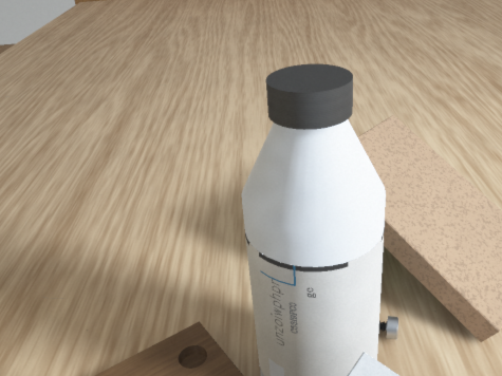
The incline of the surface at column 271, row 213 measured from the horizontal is 64 deg.
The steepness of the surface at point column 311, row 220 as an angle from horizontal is 64 deg.
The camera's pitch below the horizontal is 30 deg.
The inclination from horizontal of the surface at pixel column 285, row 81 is 0 deg.
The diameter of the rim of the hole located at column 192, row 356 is 0.6 inches.
